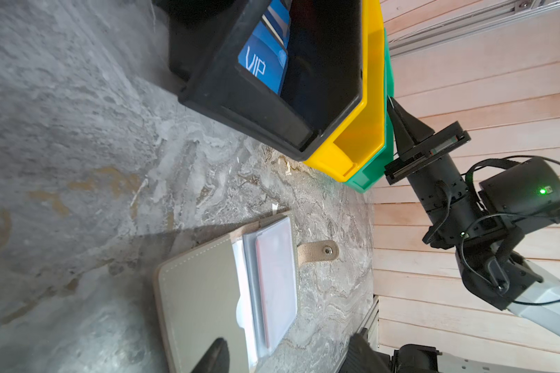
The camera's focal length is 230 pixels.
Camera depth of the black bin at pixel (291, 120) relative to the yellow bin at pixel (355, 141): closer.
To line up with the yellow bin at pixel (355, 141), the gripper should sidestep right.
